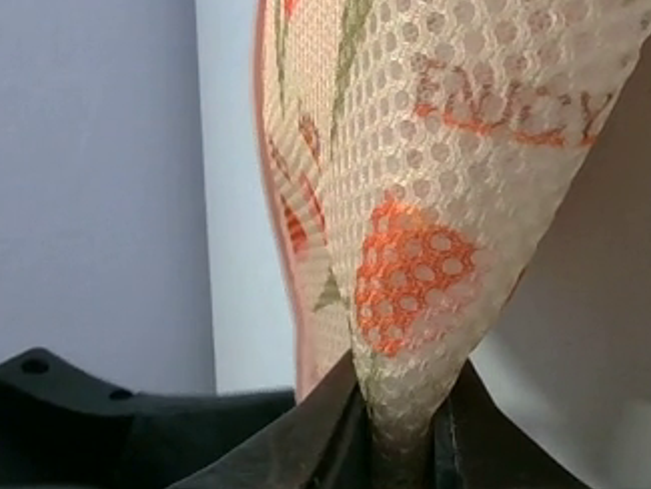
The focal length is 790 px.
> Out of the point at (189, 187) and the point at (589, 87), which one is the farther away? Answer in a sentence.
That's the point at (189, 187).
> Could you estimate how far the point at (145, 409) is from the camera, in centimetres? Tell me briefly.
Estimated at 22.7 centimeters.
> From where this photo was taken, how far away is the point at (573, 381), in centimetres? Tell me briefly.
Roughly 17.8 centimeters.
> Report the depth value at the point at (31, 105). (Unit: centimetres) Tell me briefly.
66.9 centimeters.
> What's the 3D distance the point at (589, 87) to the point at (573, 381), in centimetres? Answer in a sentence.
The distance is about 11.2 centimeters.
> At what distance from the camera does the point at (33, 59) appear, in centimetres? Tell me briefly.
Roughly 66.7 centimeters.
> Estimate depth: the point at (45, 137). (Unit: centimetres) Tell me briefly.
67.3 centimeters or so.
